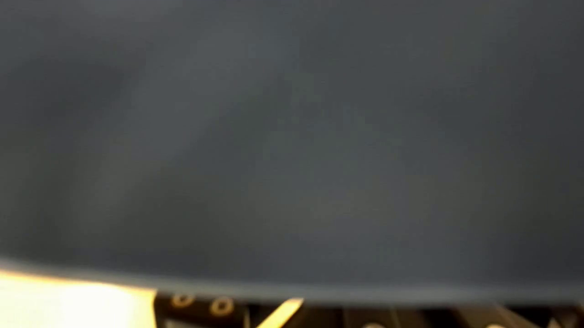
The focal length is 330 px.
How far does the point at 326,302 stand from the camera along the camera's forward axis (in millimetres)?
87

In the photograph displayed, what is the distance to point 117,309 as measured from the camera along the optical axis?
229 millimetres

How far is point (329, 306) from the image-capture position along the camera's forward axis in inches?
3.35

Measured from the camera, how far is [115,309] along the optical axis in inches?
9.01

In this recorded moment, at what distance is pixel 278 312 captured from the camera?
0.111 meters

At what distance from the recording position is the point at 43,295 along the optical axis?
209mm

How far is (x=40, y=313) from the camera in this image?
0.725 feet

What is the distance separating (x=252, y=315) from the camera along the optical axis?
0.092m
